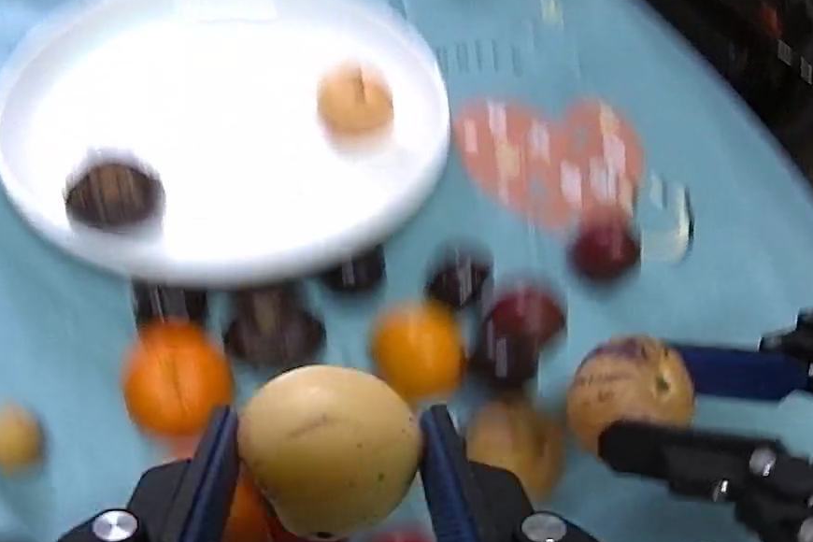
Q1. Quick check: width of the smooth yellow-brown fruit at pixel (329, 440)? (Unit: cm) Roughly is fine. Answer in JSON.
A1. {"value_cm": 3}

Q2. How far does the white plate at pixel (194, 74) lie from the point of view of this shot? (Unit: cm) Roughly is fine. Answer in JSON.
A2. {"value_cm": 34}

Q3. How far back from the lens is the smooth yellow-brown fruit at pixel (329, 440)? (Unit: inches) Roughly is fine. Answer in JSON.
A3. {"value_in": 4}

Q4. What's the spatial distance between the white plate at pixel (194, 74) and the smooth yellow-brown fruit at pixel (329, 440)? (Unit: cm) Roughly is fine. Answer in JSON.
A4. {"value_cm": 29}

